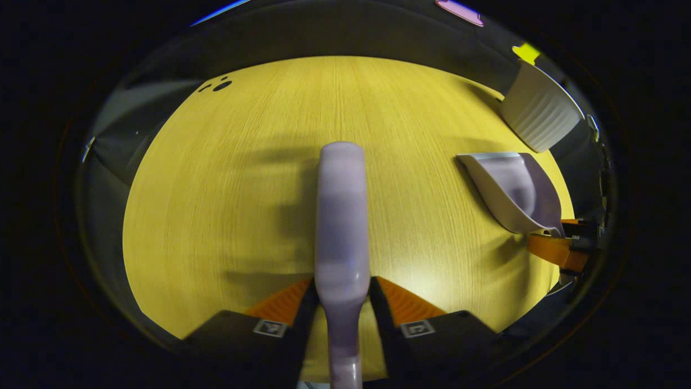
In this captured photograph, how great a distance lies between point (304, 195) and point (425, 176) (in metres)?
0.134

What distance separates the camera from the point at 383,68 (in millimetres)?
293

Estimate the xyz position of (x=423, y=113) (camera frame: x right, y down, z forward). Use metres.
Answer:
(0.120, -0.143, 0.232)

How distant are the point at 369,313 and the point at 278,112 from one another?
0.301 m

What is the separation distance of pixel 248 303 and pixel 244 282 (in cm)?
2.7

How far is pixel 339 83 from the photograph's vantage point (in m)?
0.255

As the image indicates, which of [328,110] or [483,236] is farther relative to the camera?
[328,110]

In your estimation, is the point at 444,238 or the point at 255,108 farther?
the point at 255,108

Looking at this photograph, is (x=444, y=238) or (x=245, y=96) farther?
(x=245, y=96)

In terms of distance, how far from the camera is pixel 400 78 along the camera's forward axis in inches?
10.89

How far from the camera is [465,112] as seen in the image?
0.820ft

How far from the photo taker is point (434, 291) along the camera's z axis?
0.455 ft

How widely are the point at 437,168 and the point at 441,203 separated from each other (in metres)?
0.050

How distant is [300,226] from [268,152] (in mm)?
108

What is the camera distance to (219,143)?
19.9cm

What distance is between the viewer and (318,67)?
285 mm

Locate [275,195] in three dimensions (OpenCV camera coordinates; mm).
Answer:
(-70, 1, 171)

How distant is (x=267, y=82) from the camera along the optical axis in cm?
26.0

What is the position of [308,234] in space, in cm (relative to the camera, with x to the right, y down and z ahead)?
(-3.4, 4.1, 15.6)

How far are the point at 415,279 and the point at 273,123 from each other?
270 millimetres

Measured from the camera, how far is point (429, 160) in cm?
19.7
